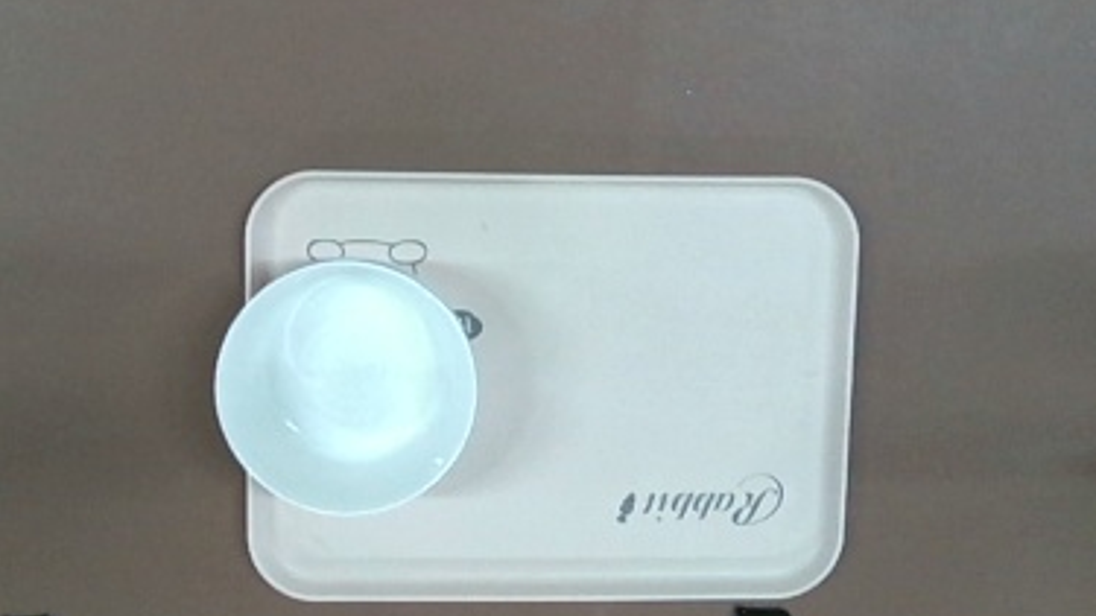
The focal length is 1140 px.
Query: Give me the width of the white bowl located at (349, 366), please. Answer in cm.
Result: ~11.8 cm
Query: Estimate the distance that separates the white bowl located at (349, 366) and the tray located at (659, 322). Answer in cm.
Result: ~15.7 cm
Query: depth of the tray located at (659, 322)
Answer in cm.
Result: ~57.5 cm
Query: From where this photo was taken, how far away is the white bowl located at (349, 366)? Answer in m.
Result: ~0.556 m
